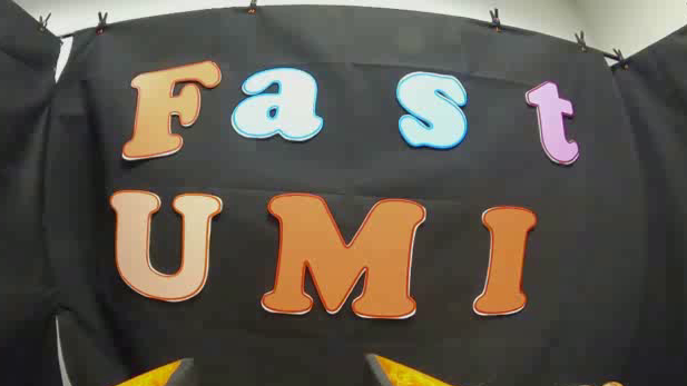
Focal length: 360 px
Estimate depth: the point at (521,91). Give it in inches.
35.9 inches.
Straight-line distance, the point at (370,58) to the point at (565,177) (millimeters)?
656 millimeters.
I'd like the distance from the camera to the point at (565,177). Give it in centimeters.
86.4 centimeters.
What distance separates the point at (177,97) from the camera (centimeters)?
87.3 centimeters.
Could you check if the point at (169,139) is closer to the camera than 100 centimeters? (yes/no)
Yes.
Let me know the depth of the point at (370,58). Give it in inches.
36.1 inches.
